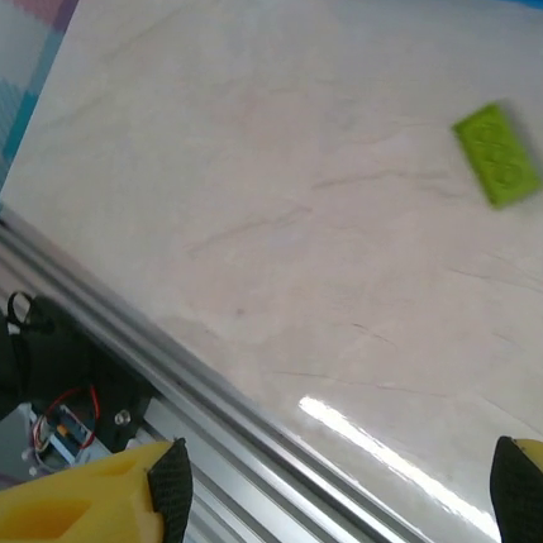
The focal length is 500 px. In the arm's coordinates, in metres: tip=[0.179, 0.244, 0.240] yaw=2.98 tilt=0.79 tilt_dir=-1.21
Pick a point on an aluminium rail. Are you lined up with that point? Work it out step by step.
Aluminium rail: at (185, 391)
Where the gripper would land, going straight down: (513, 406)
Gap right in the picture: about -0.263 m
Gap up in the picture: about 0.008 m
Picture right, in the arm's axes = (cos(yaw), sin(yaw)) = (cos(2.98), sin(2.98)) = (-0.987, 0.161)
Picture up, in the arm's axes = (-sin(yaw), cos(yaw)) = (-0.161, -0.987)
Move = gap right * picture right + gap up * picture up = -0.263 * (-0.987, 0.161) + 0.008 * (-0.161, -0.987) = (0.258, -0.050) m
New position = tip + move = (0.179, 0.244) + (0.258, -0.050) = (0.437, 0.194) m
Distance to move = sqrt(0.258^2 + (-0.050)^2) = 0.263 m
Lined up (within 0.02 m)? 0.263 >= 0.02, so no
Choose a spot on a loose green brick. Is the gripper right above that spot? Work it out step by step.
Loose green brick: at (498, 153)
Where the gripper would land, going straight down: (513, 406)
Gap right in the picture: about 0.005 m, ignoring height (the point only appears left of the landing spot because of the viewpoint)
Gap up in the picture: about 0.154 m
Picture right, in the arm's axes = (cos(yaw), sin(yaw)) = (cos(2.98), sin(2.98)) = (-0.987, 0.161)
Picture up, in the arm's axes = (-sin(yaw), cos(yaw)) = (-0.161, -0.987)
Move = gap right * picture right + gap up * picture up = 0.005 * (-0.987, 0.161) + 0.154 * (-0.161, -0.987) = (-0.030, -0.151) m
New position = tip + move = (0.179, 0.244) + (-0.030, -0.151) = (0.149, 0.093) m
Distance to move = sqrt((-0.030)^2 + (-0.151)^2) = 0.154 m
Lined up (within 0.02 m)? 0.154 >= 0.02, so no
